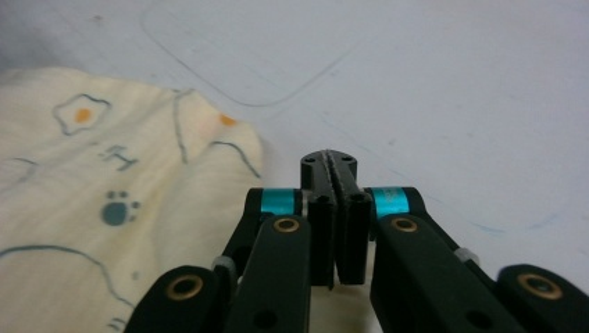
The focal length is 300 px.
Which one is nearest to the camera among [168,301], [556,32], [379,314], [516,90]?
[168,301]

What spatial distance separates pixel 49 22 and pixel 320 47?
0.646 feet

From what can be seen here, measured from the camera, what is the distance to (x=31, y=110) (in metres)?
0.168

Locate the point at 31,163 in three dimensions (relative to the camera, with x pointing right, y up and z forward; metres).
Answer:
(-0.130, 0.001, 0.148)

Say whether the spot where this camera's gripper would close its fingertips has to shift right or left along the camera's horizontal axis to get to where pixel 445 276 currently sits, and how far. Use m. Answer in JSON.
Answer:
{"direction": "right", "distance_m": 0.019}

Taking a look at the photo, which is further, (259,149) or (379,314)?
(259,149)

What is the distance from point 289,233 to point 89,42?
21.8 centimetres

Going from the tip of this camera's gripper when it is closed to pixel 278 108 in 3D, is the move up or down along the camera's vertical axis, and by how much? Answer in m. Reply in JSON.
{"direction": "up", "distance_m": 0.038}

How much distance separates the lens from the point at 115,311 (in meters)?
0.100

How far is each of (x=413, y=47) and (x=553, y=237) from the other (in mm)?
125

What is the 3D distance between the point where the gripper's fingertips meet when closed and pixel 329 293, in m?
0.042

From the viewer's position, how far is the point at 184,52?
0.194 metres

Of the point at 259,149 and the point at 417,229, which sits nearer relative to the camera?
the point at 417,229

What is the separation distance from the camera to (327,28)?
198mm

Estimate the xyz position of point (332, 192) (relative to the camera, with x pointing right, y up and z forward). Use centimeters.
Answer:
(1.1, -0.7, 8.3)

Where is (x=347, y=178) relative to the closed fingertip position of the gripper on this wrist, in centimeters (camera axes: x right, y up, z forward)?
(0.7, 0.3, -2.5)

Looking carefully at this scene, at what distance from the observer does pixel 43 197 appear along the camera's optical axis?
12.5 cm

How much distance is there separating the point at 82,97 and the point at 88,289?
0.387 ft

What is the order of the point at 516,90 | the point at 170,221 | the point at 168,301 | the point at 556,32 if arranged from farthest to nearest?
the point at 556,32 > the point at 516,90 > the point at 170,221 > the point at 168,301

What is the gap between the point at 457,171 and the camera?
143mm

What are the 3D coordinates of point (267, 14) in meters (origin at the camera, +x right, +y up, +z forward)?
(-0.019, 0.105, 0.209)

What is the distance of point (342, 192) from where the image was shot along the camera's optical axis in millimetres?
82

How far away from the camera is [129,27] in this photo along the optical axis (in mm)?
210

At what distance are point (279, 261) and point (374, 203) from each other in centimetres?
3.5

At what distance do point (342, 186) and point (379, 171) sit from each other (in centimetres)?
6.7

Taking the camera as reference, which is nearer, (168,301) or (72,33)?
(168,301)

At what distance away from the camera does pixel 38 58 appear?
19.7 centimetres
